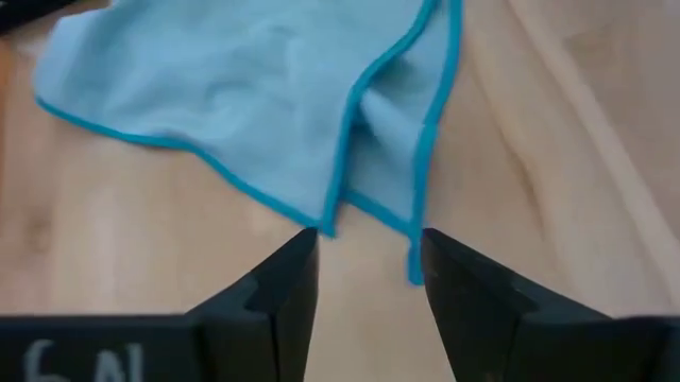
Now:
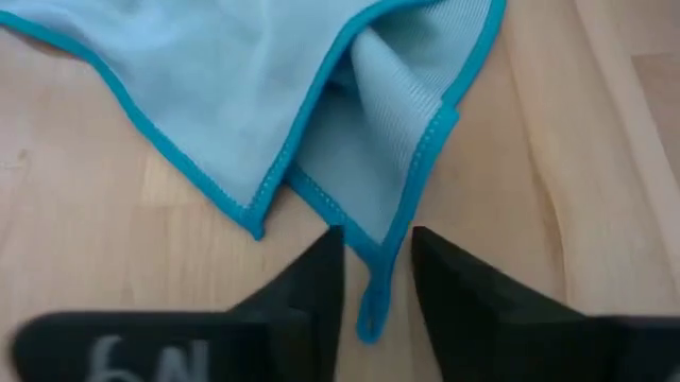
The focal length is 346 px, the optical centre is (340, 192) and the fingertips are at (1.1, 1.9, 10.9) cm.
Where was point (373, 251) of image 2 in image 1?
[406, 228]
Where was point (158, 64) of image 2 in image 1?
[237, 141]
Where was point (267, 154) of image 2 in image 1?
[324, 182]
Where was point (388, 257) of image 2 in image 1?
[415, 229]
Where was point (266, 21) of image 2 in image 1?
[299, 93]
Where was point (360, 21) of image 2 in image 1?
[360, 86]
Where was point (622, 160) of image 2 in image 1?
[572, 124]
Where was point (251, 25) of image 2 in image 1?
[292, 101]
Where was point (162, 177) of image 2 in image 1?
[261, 213]
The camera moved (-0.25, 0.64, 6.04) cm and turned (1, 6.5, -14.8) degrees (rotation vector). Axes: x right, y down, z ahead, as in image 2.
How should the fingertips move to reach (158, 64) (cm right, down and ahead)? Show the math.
Match in image 1: (237, 141)
Lens distortion: small
With the camera's turn undone = (237, 141) rotated by (-1, -6.5, 14.8) degrees = (210, 115)
Shift in x = 210 - 158 = 52 px
Pixels from centre = 210 - 340 = -130 px
Depth = (focal length * move right - pixels from centre * move ahead) / shift = (346 * (-0.25) - (-130) * 6.04) / 52 = (-86.5 - (-785.2)) / 52 = 698.7 / 52 = 13.4 cm
Right of the camera = (x - centre x) * depth / focal length = (158 - 340) * 13.4 / 346 = -7.0 cm
Down from the camera = (y - centre y) * depth / focal length = (64 - 192) * 13.4 / 346 = -5.0 cm
Offset = (right, down, depth) - fingertips = (-7.0, -5.0, 13.4) - (1.1, 1.9, 10.9) = (-8.1, -6.9, 2.5) cm
Would the fingertips close on that exact spot? no
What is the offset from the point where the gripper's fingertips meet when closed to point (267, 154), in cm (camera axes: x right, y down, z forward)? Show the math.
Match in image 1: (324, 182)
Lens distortion: small
With the camera's turn undone = (324, 182) rotated by (-1, -6.5, 14.8) degrees = (287, 179)
Shift in y = 179 - 154 = 25 px
Pixels from centre = 179 - 192 = -13 px
Depth = (focal length * move down - pixels from centre * move ahead) / shift = (346 * 0.64 - (-13) * 6.04) / 25 = (221.44 - (-78.52)) / 25 = 299.96 / 25 = 12.0 cm
Right of the camera = (x - centre x) * depth / focal length = (267 - 340) * 12.0 / 346 = -2.5 cm
Down from the camera = (y - centre y) * depth / focal length = (154 - 192) * 12.0 / 346 = -1.3 cm
Offset = (right, down, depth) - fingertips = (-2.5, -1.3, 12.0) - (1.1, 1.9, 10.9) = (-3.6, -3.2, 1.1) cm
Would the fingertips close on that exact spot? no
